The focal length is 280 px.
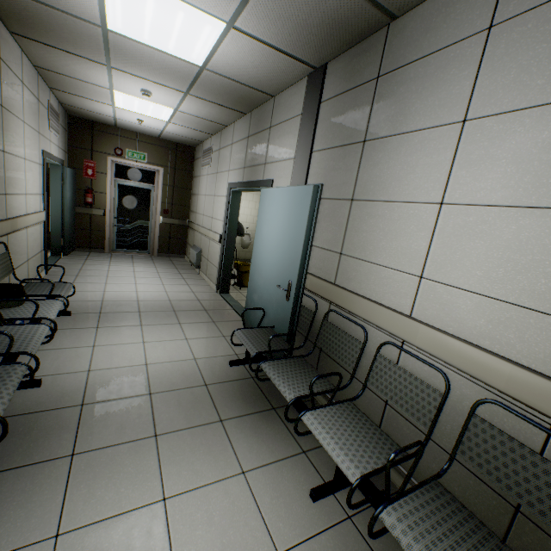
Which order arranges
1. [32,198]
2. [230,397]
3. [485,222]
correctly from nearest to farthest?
1. [485,222]
2. [230,397]
3. [32,198]

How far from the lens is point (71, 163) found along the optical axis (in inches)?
269

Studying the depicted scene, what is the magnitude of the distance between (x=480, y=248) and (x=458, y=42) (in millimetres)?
1296

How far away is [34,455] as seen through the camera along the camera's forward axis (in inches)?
69.0

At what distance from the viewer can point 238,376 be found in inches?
115

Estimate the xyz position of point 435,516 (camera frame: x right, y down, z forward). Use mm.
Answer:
(748, 1128, 1291)

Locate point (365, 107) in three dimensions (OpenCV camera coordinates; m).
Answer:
(0.77, -1.44, 2.35)

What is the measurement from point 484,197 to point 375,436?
61.5 inches

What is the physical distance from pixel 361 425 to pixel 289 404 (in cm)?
49

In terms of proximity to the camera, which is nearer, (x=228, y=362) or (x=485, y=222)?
(x=485, y=222)

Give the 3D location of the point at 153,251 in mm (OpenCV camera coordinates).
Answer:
(-3672, -714, 8305)

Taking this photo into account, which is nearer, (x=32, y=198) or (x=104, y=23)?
(x=104, y=23)

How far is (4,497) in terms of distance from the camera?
4.93 ft

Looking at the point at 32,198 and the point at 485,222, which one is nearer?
the point at 485,222

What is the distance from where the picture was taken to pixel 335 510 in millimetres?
1709

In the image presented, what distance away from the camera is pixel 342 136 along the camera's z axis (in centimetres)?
259

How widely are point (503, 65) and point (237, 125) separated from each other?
437 cm

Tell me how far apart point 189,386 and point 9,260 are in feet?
8.67

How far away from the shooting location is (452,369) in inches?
65.7

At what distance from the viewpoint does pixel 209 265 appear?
248 inches

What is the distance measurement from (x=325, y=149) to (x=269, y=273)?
152cm

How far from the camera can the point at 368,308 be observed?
219 centimetres

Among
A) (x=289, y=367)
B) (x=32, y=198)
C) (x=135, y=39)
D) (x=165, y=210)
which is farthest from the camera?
(x=165, y=210)
